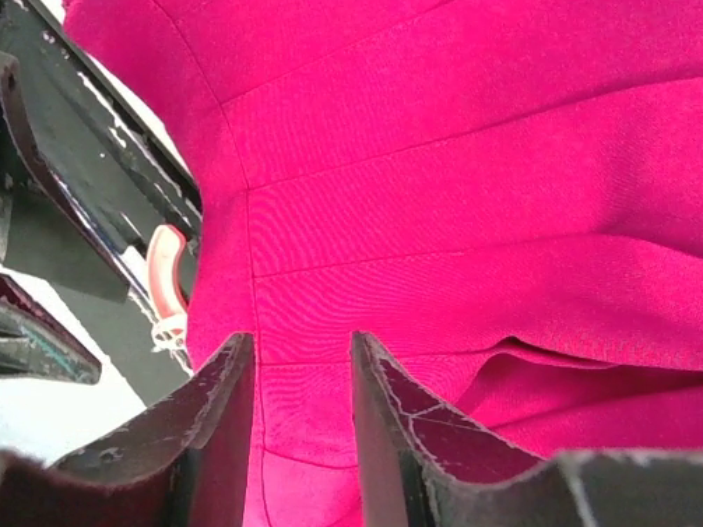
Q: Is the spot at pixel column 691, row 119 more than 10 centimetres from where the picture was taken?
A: yes
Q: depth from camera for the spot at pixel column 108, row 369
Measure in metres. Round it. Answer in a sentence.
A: The estimated depth of the spot at pixel column 108, row 369 from the camera is 0.36 metres.
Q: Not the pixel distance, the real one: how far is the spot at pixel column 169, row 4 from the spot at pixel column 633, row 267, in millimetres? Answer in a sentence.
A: The direct distance between the spot at pixel column 169, row 4 and the spot at pixel column 633, row 267 works out to 213 millimetres.
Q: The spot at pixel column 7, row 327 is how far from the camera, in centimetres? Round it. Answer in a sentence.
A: Measured from the camera, the spot at pixel column 7, row 327 is 23 centimetres away.
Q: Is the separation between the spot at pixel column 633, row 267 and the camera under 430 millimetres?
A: yes
